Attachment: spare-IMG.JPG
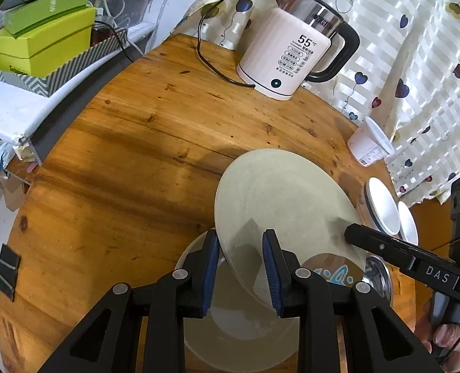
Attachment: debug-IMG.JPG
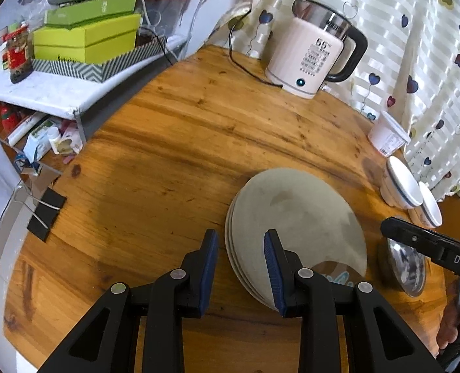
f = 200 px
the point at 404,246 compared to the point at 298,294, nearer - the point at 298,294
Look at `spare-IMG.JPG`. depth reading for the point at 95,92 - 33 cm
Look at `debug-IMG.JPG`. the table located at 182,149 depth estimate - 22 cm
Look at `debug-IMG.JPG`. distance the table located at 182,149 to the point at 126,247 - 13 cm
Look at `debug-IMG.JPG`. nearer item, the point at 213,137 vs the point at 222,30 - the point at 213,137
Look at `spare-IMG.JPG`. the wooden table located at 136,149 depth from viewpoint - 21 cm
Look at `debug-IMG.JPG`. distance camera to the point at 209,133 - 25 cm
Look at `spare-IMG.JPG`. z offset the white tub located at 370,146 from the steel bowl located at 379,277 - 15 cm
